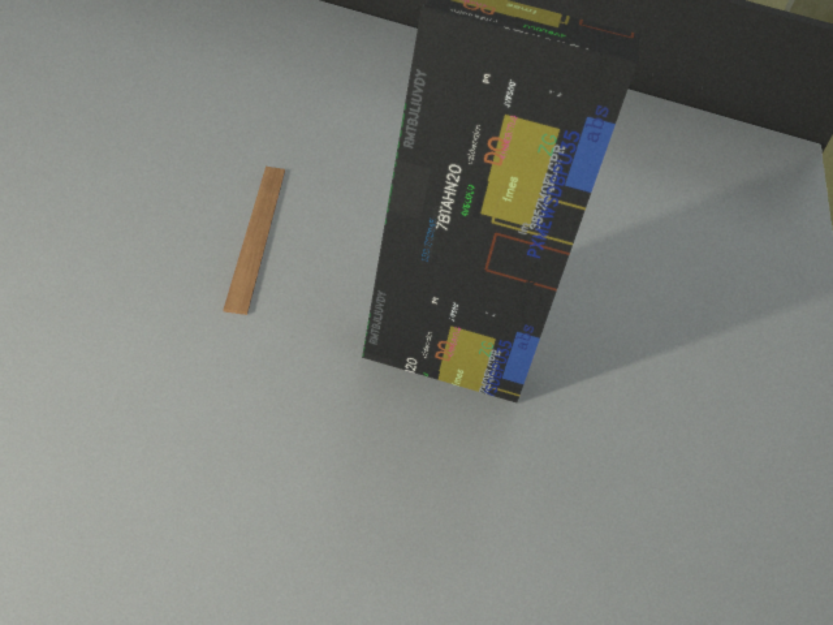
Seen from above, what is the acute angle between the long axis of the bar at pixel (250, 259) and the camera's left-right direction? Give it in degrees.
approx. 88 deg

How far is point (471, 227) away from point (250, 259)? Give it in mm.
approx. 197 millimetres

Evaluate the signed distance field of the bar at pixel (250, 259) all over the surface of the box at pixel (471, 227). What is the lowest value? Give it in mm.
approx. 81 millimetres

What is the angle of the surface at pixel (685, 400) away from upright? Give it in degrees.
approx. 90 deg

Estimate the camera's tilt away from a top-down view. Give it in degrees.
approx. 49 deg

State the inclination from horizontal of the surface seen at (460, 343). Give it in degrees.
approx. 90 deg

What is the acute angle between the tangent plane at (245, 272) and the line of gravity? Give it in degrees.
approx. 90 deg

